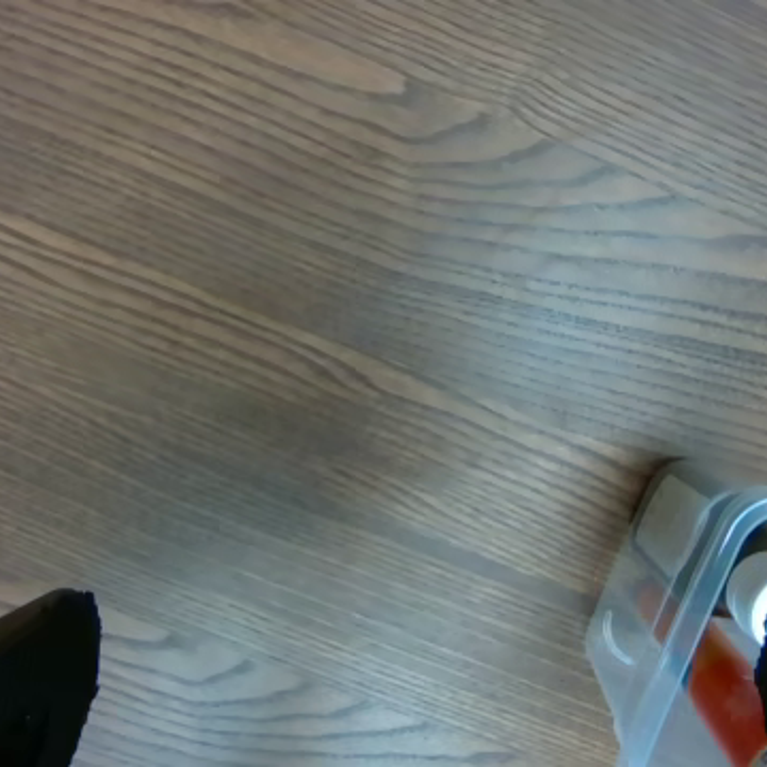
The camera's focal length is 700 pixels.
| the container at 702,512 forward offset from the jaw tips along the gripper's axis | 14 centimetres |
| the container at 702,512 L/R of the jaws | right |
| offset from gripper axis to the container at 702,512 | 10 centimetres right, then 9 centimetres down |
